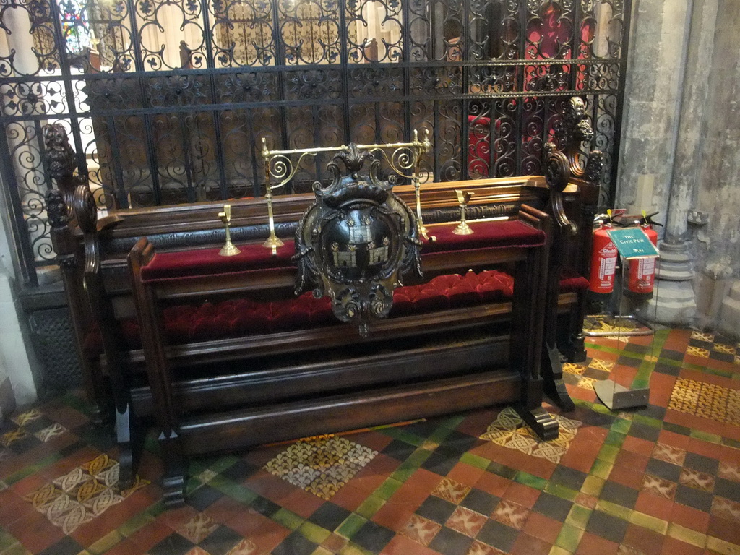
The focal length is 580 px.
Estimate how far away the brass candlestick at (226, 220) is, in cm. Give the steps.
Edges: (224, 205), (235, 255)
Actual size ≈ 25.4 cm
Apparent size = √((235 - 224)² + (255 - 205)²) = 51 px
Distance from the camera = focal length · actual size / apparent size = 580 · 25.4 / 51 = 288.9 cm
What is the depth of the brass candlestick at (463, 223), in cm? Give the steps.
Edges: (463, 190), (463, 235)
Actual size ≈ 23.6 cm
Apparent size = 235 - 190 = 45 px
Distance from the camera = focal length · actual size / apparent size = 580 · 23.6 / 45 = 304.2 cm
